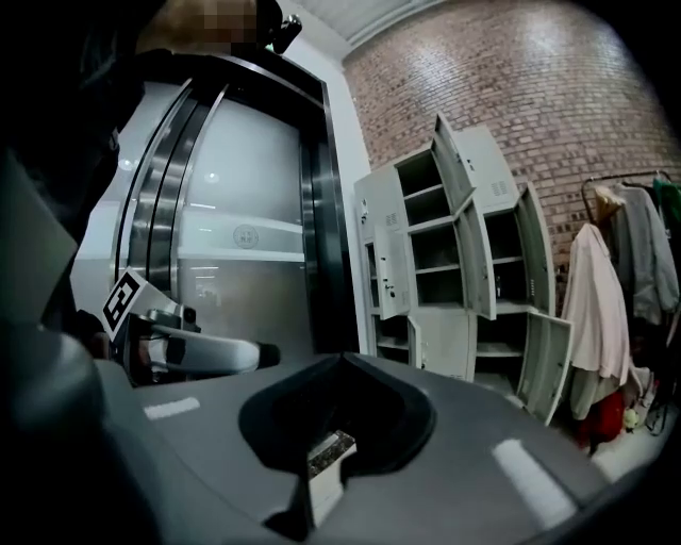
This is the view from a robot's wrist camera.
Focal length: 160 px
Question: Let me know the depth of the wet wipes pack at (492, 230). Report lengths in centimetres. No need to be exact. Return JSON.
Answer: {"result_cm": null}

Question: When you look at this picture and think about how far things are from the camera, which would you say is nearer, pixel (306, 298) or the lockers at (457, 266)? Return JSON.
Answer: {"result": "lockers at (457, 266)"}

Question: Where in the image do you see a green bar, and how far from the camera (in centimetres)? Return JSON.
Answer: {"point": null, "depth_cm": null}

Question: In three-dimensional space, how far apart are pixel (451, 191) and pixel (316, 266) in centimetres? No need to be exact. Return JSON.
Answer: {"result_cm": 89}

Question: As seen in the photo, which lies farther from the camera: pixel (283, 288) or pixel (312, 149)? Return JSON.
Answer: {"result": "pixel (312, 149)"}

